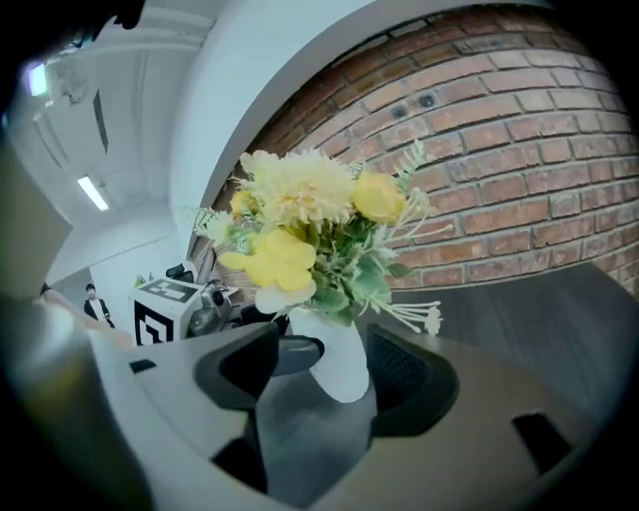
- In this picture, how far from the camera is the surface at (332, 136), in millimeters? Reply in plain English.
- The surface at (332, 136) sits about 367 millimeters away.
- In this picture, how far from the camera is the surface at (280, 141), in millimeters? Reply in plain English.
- Roughly 476 millimeters.
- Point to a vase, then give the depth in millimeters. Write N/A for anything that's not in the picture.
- (338, 360), 152 millimeters
